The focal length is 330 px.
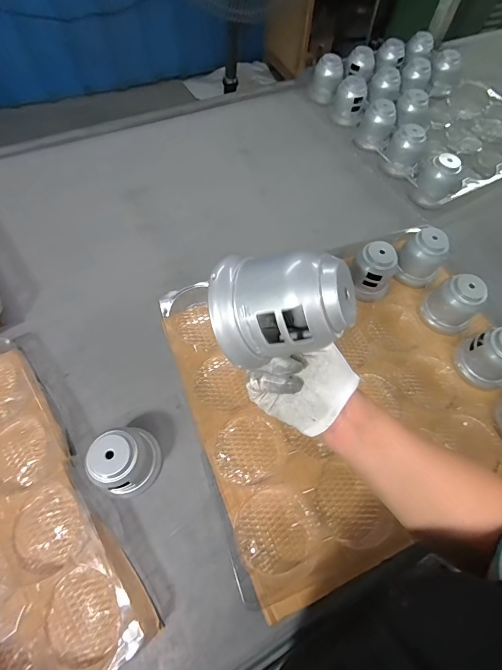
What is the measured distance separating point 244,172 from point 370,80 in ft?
1.50

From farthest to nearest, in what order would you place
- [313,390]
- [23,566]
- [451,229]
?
1. [451,229]
2. [23,566]
3. [313,390]

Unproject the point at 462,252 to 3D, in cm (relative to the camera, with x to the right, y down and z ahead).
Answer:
(46.0, -17.9, 71.8)

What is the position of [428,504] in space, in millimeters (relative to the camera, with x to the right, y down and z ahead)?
(148, 142, 276)

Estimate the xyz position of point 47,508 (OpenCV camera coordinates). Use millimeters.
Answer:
(-258, 220, 418)

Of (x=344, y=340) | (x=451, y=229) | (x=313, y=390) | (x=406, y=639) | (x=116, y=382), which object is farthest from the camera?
(x=451, y=229)

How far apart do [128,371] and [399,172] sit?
733 mm

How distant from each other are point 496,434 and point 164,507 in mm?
511

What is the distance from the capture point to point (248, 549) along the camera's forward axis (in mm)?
425

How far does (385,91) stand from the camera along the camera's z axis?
2.826 ft

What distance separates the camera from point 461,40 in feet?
4.72

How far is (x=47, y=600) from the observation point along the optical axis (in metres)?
0.39

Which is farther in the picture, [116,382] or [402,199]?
[402,199]

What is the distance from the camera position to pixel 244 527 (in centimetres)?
43.4

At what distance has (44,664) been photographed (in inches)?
14.28

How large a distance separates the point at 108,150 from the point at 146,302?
0.47m

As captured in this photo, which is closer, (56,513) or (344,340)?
(56,513)

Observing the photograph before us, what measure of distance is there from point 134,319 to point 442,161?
0.71 m

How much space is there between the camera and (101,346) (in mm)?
546

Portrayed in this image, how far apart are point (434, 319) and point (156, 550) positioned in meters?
0.57

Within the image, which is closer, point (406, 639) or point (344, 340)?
point (406, 639)

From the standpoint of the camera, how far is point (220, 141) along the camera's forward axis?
822 mm

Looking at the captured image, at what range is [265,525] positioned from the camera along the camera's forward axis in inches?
17.23
